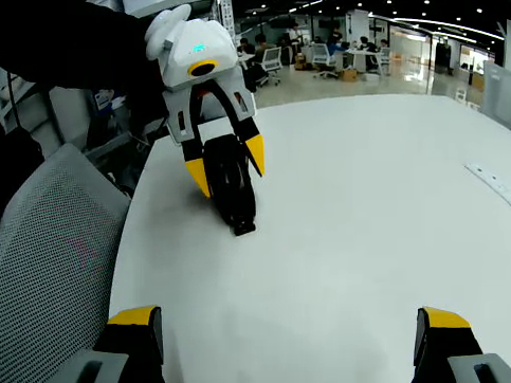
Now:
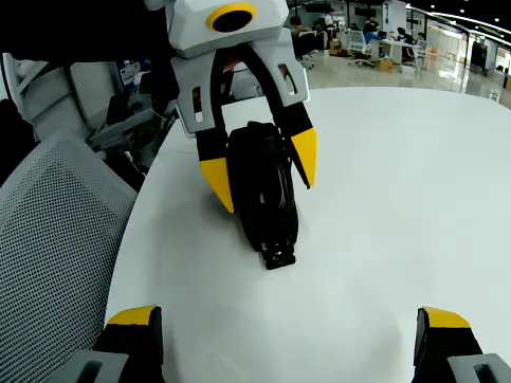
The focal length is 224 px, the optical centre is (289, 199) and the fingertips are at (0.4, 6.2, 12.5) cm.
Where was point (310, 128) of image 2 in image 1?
[258, 134]
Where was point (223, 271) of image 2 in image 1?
[205, 243]
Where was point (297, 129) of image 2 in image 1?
[249, 136]
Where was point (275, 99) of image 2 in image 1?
[233, 117]
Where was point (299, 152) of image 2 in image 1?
[252, 151]
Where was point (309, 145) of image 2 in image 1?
[258, 146]
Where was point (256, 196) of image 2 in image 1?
[223, 177]
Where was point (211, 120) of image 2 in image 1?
[191, 133]
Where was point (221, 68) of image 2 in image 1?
[196, 97]
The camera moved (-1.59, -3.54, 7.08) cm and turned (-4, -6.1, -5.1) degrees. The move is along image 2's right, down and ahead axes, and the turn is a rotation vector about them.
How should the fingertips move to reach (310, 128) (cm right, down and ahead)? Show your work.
Match in image 1: (258, 134)
Lens distortion: too large to triangulate
Depth ≈ 16.7 cm
Right of the camera ≈ 1.6 cm
Down from the camera ≈ -5.5 cm
Offset = (right, down, depth) - fingertips = (1.6, -5.5, 16.7) - (0.4, 6.2, 12.5) = (1.2, -11.7, 4.2) cm
Would closing now pinch that exact spot? no
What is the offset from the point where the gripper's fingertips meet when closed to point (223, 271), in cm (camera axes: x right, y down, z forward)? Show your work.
Match in image 1: (205, 243)
Lens distortion: small
Corrected for the turn = (205, 243) rotated by (4, 6.1, 5.1) degrees = (229, 220)
Shift in y = 220 - 271 = -51 px
Pixels from centre = 220 - 199 = 21 px
Depth = (focal length * move down - pixels from centre * move ahead) / shift = (224 * (-3.54) - 21 * 7.08) / (-51) = (-792.96 - 148.68) / (-51) = -941.64 / (-51) = 18.5 cm
Right of the camera ≈ -5.8 cm
Down from the camera ≈ 6.3 cm
Offset = (right, down, depth) - fingertips = (-5.8, 6.3, 18.5) - (0.4, 6.2, 12.5) = (-6.2, 0.1, 6.0) cm
Would closing now pinch that exact spot? no
